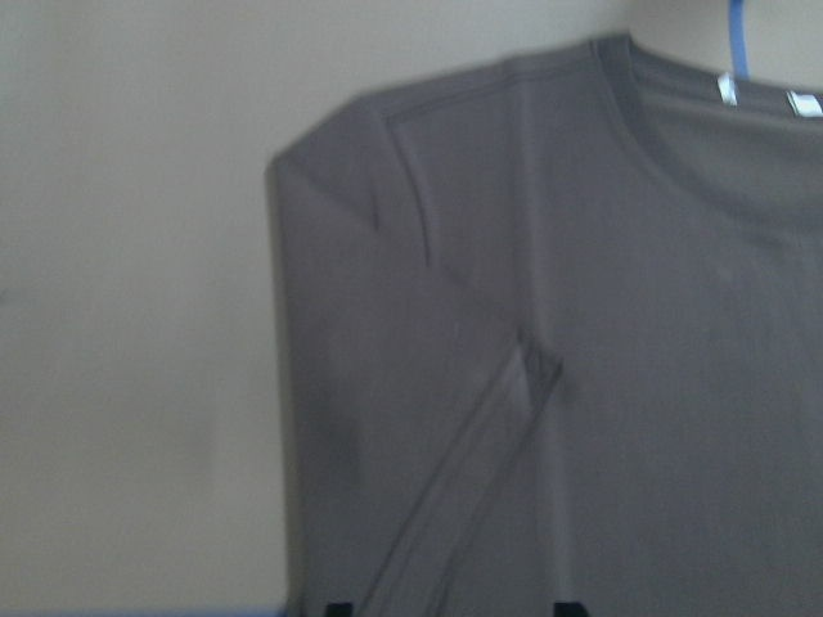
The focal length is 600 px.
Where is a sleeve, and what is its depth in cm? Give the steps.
Location: (421, 386)
Edges: (290, 364), (540, 349)
Size in pixels = sqrt((540 - 290)^2 + (364 - 349)^2) = 250 px
True size ≈ 10.8 cm
Depth = focal length * true size / size in pixels = 600 * 10.8 / 250 = 25.9 cm
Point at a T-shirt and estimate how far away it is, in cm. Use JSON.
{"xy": [553, 251], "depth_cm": 27.9}
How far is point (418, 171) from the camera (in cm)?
27.8
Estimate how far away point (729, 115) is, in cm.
31.9
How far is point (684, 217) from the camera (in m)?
0.299
